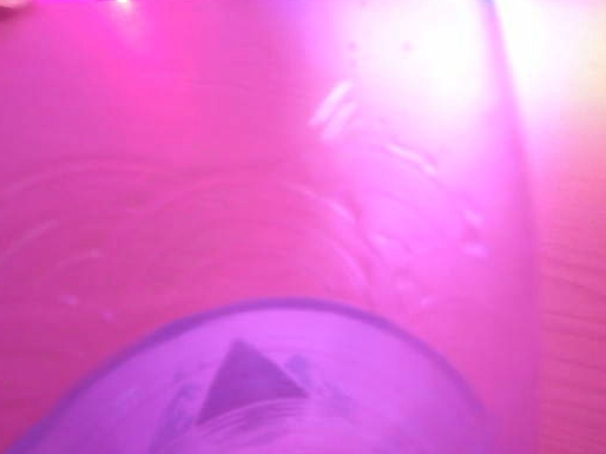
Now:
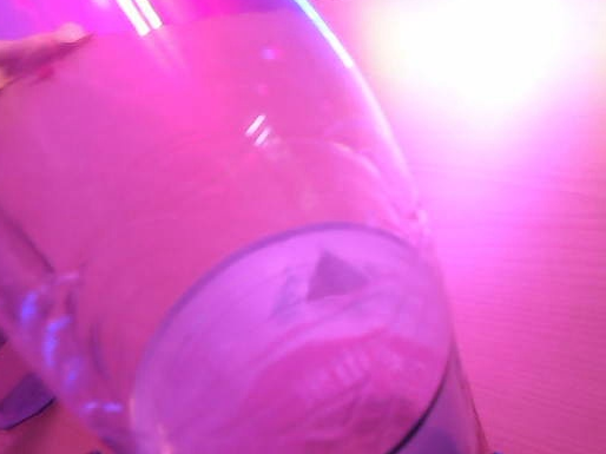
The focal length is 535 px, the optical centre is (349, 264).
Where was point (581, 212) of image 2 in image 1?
[587, 314]
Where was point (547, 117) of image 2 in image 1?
[547, 178]
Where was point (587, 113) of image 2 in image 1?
[593, 180]
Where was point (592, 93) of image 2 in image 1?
[599, 155]
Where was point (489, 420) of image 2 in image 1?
out of view
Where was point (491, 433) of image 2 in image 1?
out of view
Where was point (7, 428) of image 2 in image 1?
out of view
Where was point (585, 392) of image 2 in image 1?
out of view
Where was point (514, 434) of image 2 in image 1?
out of view
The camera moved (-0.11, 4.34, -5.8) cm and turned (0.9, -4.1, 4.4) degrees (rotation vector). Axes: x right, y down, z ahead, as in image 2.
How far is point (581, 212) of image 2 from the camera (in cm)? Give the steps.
Same point in image 1: (587, 314)
Lens distortion: small
Corrected for the turn = (587, 314) rotated by (-0.9, 4.1, -4.4) degrees = (638, 304)
Disparity in y = 304 - 212 = 92 px
Pixels from centre = 304 - 264 = 40 px
Depth = (focal length * move down - pixels from centre * move ahead) / disparity = (535 * 4.34 - 40 * (-5.8)) / 92 = (2321.9 - (-232)) / 92 = 2553.9 / 92 = 27.8 cm
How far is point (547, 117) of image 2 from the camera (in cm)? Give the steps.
Same point in image 1: (547, 178)
Lens distortion: small
Corrected for the turn = (547, 178) rotated by (-0.9, 4.1, -4.4) degrees = (584, 167)
Disparity in y = 167 - 117 = 50 px
Pixels from centre = 167 - 264 = -97 px
Depth = (focal length * move down - pixels from centre * move ahead) / disparity = (535 * 4.34 - (-97) * (-5.8)) / 50 = (2321.9 - 562.6) / 50 = 1759.3 / 50 = 35.2 cm
